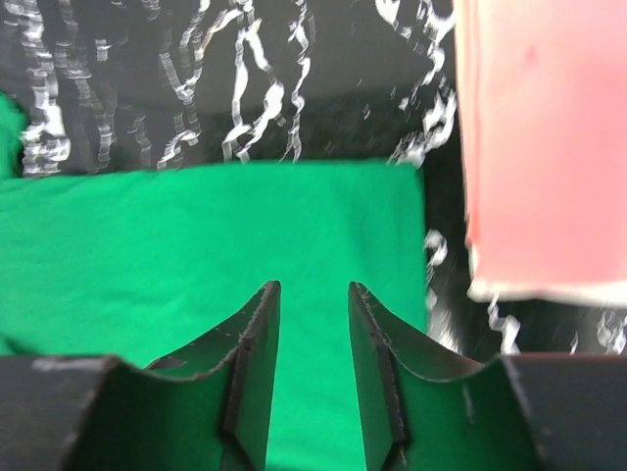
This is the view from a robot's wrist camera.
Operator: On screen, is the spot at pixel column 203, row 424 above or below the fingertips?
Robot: In the picture, the spot at pixel column 203, row 424 is below the fingertips.
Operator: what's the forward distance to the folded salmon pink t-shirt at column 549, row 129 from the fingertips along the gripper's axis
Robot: About 0.048 metres, forward only.
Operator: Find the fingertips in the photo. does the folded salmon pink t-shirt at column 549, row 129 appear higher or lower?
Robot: The folded salmon pink t-shirt at column 549, row 129 is higher in the photo.
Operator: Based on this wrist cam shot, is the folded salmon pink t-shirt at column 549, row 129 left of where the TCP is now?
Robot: no
